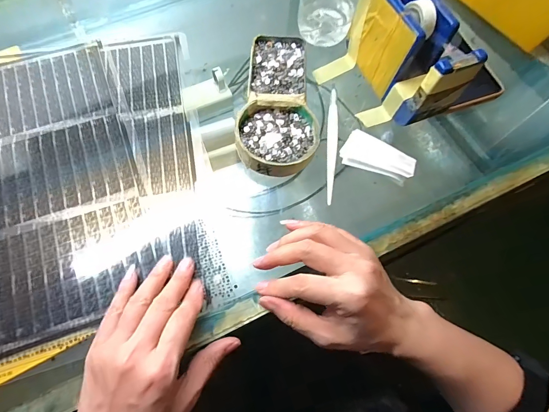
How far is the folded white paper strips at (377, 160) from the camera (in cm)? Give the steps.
Edges: (343, 144), (413, 176)
Physical span across the line of sight ~ 7.5 cm
Span in the image = sqrt((413 - 343)**2 + (176 - 144)**2) = 77 px
Focal length ~ 320 px
Depth = focal length * physical span / span in the image = 320 * 7.5 / 77 = 31.2 cm
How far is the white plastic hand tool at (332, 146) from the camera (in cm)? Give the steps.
Edges: (331, 90), (331, 202)
Physical span across the line of sight ~ 11.3 cm
Span in the image = 202 - 90 = 112 px
Depth = focal length * physical span / span in the image = 320 * 11.3 / 112 = 32.3 cm
